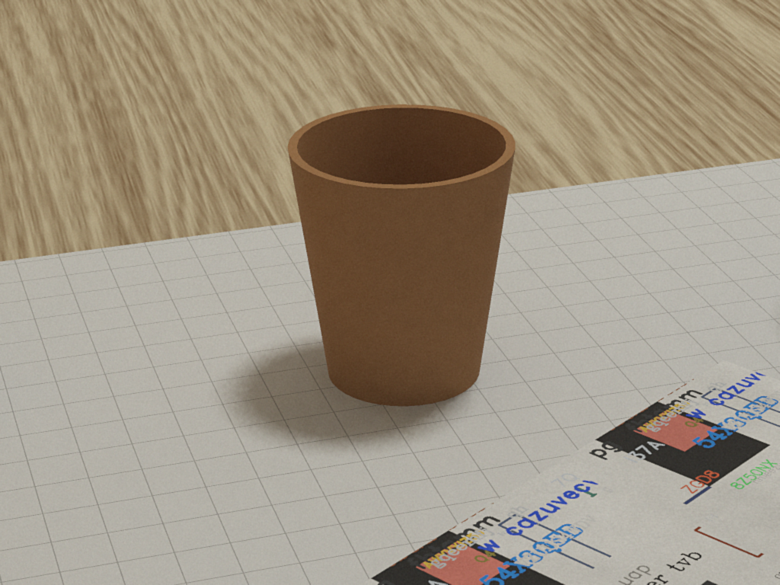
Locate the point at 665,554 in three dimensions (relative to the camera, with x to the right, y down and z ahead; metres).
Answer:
(0.064, 0.061, 0.484)

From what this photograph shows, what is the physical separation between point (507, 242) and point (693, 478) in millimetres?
281

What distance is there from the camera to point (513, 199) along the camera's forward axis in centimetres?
82.4

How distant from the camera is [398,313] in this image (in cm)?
65.1

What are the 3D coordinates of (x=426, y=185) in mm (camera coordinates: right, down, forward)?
(11, -32, 628)

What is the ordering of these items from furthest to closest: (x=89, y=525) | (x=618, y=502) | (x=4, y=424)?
1. (x=4, y=424)
2. (x=89, y=525)
3. (x=618, y=502)

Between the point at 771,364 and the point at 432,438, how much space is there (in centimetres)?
12.4

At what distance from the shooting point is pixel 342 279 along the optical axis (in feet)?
2.137

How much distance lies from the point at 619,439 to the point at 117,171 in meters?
0.378

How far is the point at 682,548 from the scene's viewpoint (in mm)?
486

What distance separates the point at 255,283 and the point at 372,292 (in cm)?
11.6

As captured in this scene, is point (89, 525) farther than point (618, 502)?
Yes

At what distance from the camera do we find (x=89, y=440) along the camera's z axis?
65.3 cm

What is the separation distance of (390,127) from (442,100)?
0.241 meters

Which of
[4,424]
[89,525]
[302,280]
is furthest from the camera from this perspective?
[302,280]

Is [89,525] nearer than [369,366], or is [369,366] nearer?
[89,525]

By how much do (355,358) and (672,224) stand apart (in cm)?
18.6

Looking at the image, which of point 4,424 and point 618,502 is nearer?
point 618,502

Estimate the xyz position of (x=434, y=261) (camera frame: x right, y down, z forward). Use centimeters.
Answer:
(1.4, -1.0, 64.2)

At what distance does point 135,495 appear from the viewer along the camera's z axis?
0.623m

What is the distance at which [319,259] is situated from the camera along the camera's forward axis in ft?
2.153

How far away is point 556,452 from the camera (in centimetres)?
64.3

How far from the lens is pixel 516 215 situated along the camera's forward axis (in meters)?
0.809
